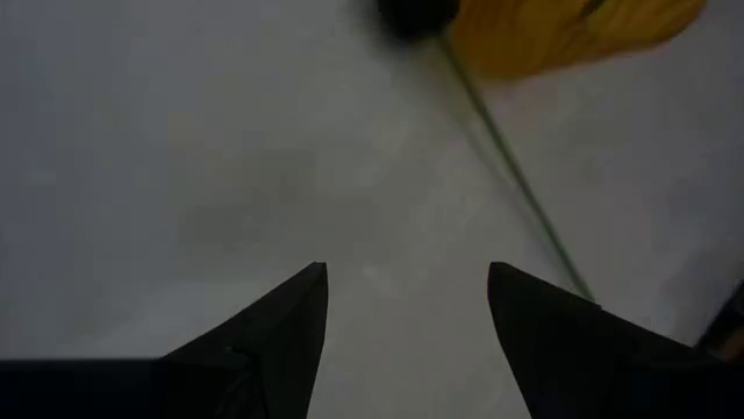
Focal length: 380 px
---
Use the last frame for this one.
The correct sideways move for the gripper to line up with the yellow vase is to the right.
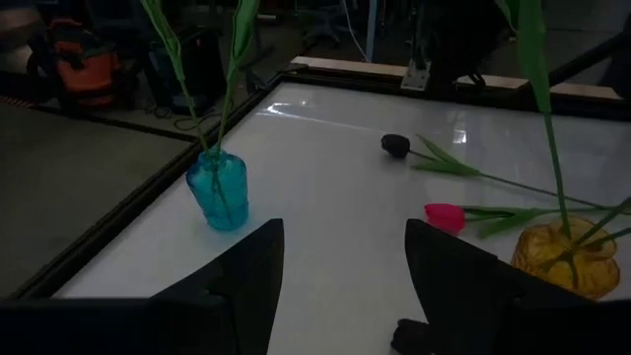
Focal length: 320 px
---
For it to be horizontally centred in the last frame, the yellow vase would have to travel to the left.
